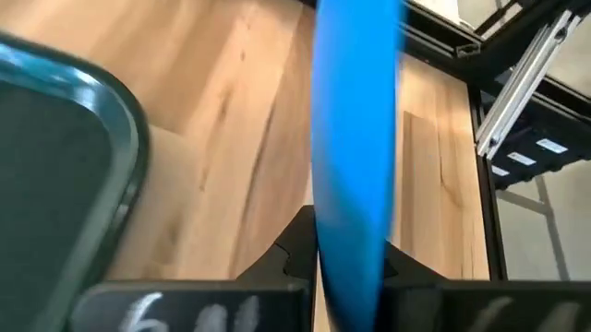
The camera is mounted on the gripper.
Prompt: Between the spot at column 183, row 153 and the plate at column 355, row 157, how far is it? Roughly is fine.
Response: My estimate is 19 centimetres.

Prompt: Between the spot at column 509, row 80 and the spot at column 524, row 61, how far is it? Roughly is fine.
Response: My estimate is 2 centimetres.

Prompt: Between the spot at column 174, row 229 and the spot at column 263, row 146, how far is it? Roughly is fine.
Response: My estimate is 9 centimetres.

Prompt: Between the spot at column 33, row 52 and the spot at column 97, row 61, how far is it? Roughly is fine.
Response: My estimate is 4 centimetres.

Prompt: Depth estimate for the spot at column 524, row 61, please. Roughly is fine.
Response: Around 32 centimetres.

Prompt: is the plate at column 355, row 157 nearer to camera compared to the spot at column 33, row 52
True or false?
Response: true

